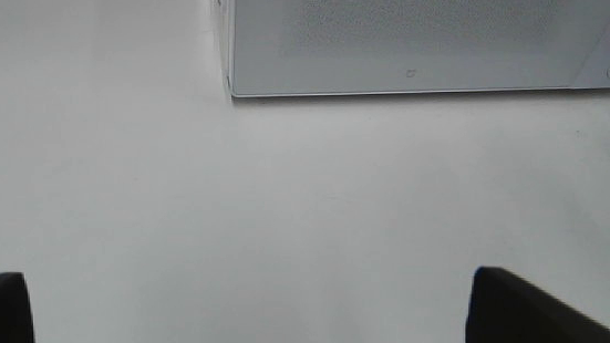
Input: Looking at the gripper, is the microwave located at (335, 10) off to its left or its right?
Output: right
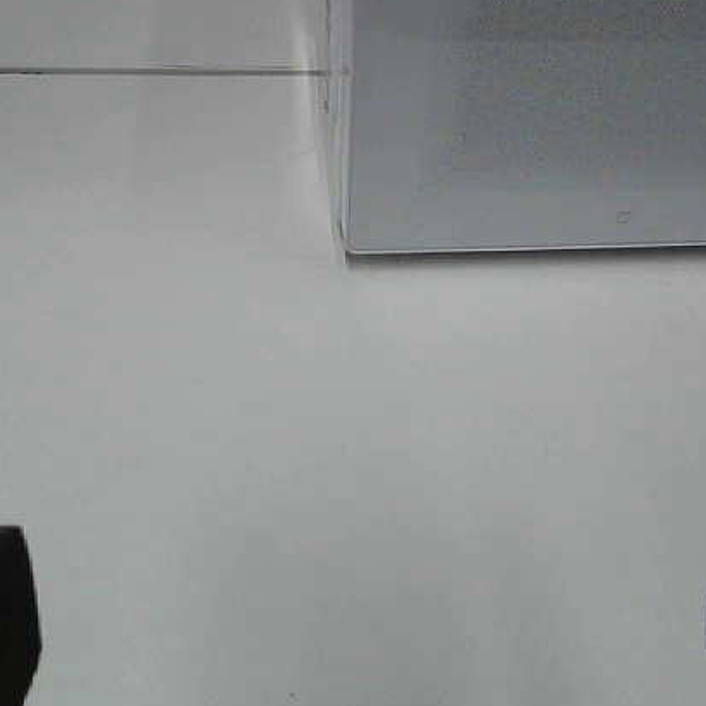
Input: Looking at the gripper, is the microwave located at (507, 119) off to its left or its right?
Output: right
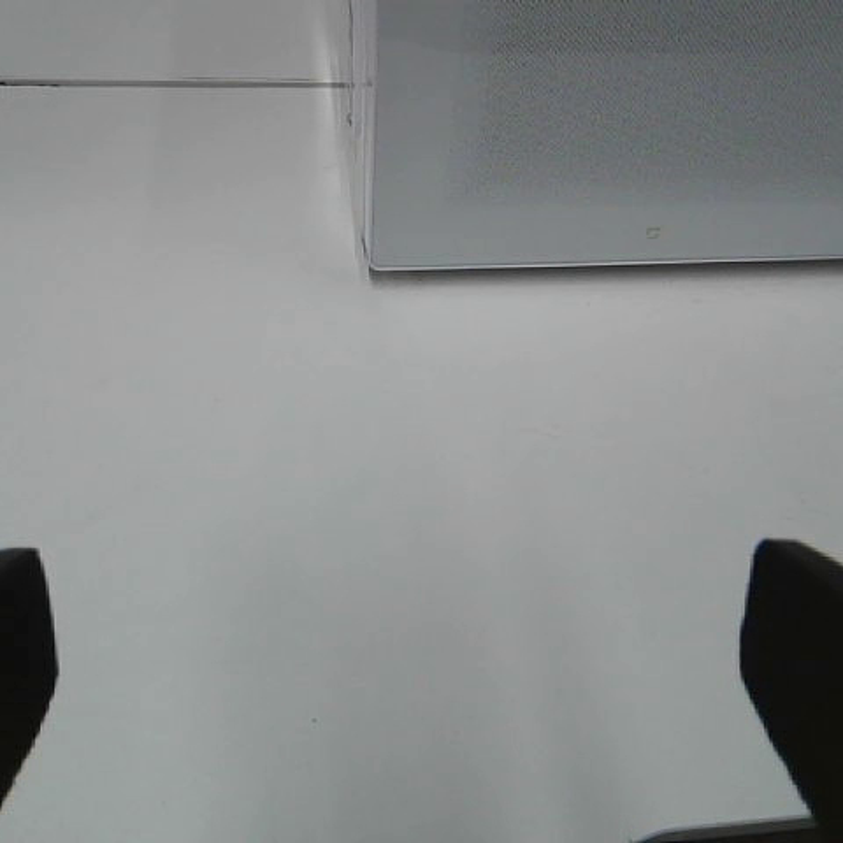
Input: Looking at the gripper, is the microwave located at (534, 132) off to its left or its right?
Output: right
